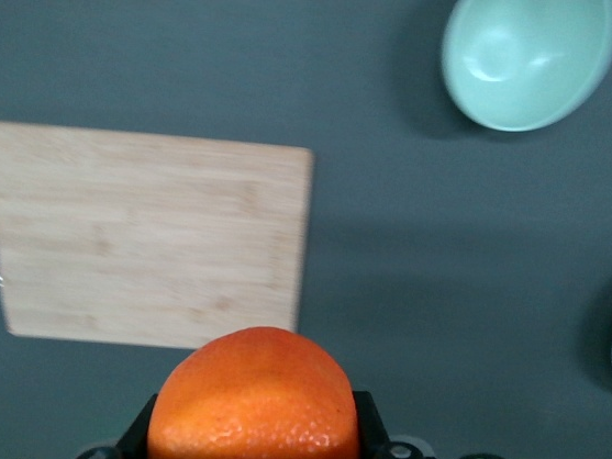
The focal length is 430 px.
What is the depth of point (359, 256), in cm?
47.3
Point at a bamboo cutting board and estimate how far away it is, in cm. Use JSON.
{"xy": [137, 238], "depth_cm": 45.1}
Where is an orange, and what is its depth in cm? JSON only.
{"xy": [253, 445], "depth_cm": 10.7}
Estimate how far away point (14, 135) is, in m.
0.411
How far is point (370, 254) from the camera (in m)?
0.473
